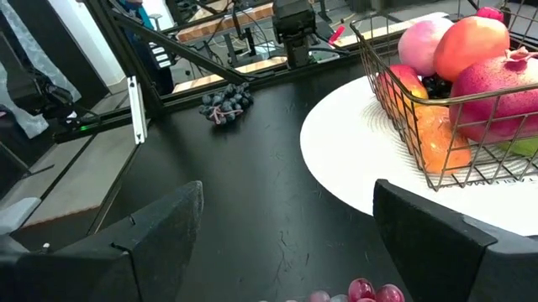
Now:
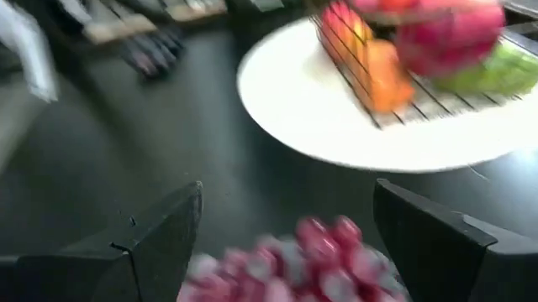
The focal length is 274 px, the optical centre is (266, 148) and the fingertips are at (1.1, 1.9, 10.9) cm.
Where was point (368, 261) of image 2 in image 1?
out of view
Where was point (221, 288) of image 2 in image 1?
out of view
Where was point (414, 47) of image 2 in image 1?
[467, 118]
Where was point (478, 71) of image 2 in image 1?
out of view
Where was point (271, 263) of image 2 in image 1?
out of view
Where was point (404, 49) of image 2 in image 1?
[457, 118]
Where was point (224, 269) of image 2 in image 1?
out of view
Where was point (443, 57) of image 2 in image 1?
[498, 128]
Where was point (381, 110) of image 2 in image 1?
[434, 171]
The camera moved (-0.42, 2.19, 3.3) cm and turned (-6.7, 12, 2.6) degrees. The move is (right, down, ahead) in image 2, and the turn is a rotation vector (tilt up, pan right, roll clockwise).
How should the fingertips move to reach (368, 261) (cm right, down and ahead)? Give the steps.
Match in image 1: out of view, so can't triangulate
Estimated depth ≈ 14.7 cm
Right of the camera = (x − centre x) × depth / focal length = (368 − 266) × 14.7 / 274 = 5.5 cm
Down from the camera = (y − centre y) × depth / focal length = (261 − 148) × 14.7 / 274 = 6.1 cm
Offset = (right, down, depth) − fingertips = (5.5, 6.1, 14.7) − (1.1, 1.9, 10.9) = (4.4, 4.2, 3.8) cm
Is that point where the fingertips would close? no
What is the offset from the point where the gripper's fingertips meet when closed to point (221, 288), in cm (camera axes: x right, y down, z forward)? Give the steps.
Match in image 1: out of view, so can't triangulate
Estimated depth ≈ 16.5 cm
Right of the camera = (x − centre x) × depth / focal length = (221 − 266) × 16.5 / 274 = -2.7 cm
Down from the camera = (y − centre y) × depth / focal length = (288 − 148) × 16.5 / 274 = 8.4 cm
Offset = (right, down, depth) − fingertips = (-2.7, 8.4, 16.5) − (1.1, 1.9, 10.9) = (-3.8, 6.5, 5.6) cm
Is that point where the fingertips would close? no
